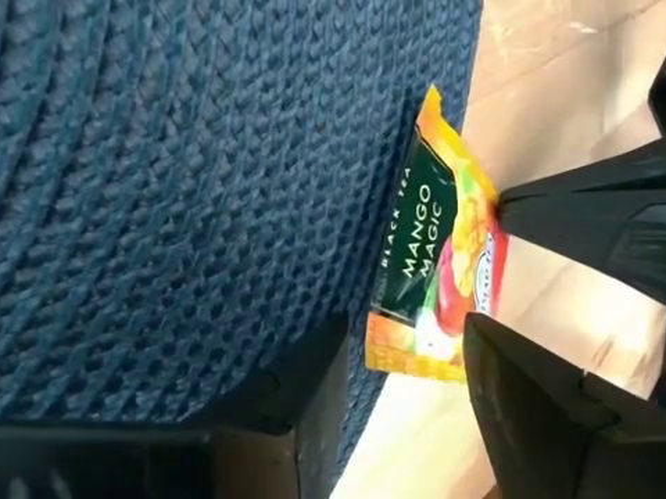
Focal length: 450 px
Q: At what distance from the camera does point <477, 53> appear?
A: about 12.9 cm
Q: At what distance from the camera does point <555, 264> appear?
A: about 20.2 cm
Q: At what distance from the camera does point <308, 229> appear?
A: about 10.2 cm
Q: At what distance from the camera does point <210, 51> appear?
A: about 7.8 cm
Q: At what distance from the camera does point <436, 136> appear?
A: about 11.9 cm
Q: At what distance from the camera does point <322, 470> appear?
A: about 8.3 cm
